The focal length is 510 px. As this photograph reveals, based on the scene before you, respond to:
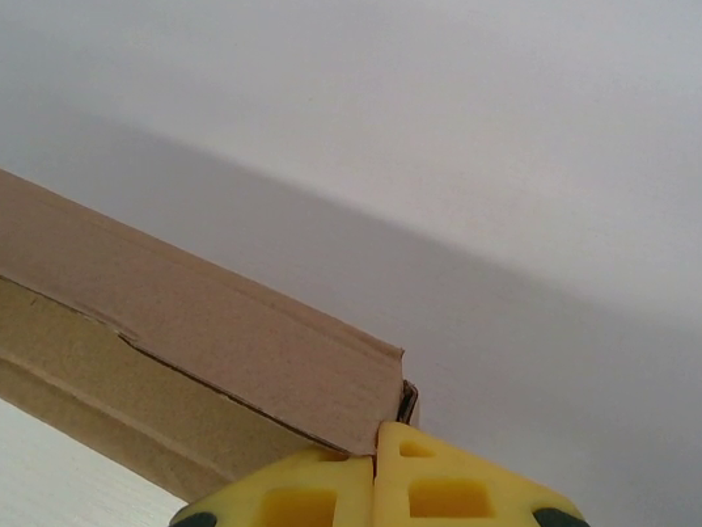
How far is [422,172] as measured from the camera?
0.789 ft

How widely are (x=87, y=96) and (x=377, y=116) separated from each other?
6.30 inches

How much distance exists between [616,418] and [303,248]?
14.6cm

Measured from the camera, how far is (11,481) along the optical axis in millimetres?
209

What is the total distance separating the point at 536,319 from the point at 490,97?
11.4 cm

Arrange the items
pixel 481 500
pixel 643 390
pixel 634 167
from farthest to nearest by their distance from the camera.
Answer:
pixel 634 167, pixel 643 390, pixel 481 500

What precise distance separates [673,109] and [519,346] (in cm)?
14.1

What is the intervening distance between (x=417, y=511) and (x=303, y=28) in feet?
0.882

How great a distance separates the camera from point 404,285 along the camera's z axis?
221 millimetres

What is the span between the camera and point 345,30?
0.910ft

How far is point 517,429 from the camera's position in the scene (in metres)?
0.195

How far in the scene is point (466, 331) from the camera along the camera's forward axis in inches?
8.32

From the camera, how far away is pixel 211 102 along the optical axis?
269 millimetres

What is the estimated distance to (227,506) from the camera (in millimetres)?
66

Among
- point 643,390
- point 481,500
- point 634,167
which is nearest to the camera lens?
point 481,500

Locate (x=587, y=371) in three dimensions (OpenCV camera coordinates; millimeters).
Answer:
(94, 43, 200)

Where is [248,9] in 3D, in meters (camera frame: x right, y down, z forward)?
(-0.059, -0.145, 0.291)

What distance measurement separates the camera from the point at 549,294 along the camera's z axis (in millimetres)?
213

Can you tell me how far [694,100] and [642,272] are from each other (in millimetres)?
96

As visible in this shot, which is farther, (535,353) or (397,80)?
(397,80)

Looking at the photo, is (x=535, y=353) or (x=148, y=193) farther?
(x=148, y=193)

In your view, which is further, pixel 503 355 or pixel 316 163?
pixel 316 163

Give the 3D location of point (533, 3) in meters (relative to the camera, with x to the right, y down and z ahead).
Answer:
(0.099, -0.140, 0.270)
